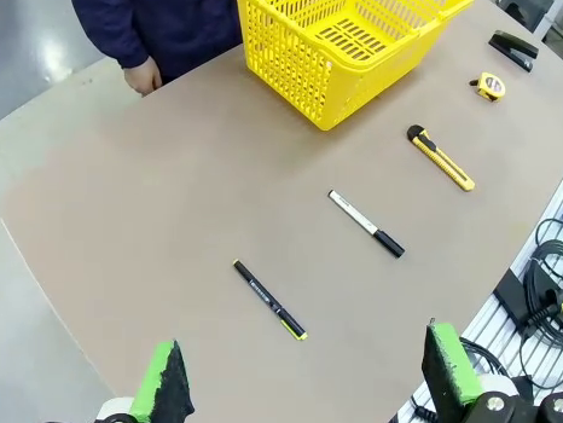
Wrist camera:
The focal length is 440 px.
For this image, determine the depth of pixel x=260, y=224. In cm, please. 60 centimeters.
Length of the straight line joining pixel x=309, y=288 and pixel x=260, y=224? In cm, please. 11 centimeters.
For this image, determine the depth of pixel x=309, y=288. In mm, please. 567 millimeters.
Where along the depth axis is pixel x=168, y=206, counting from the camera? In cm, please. 59 centimeters.
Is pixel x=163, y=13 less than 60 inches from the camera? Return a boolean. True
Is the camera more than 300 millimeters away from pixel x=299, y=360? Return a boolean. True
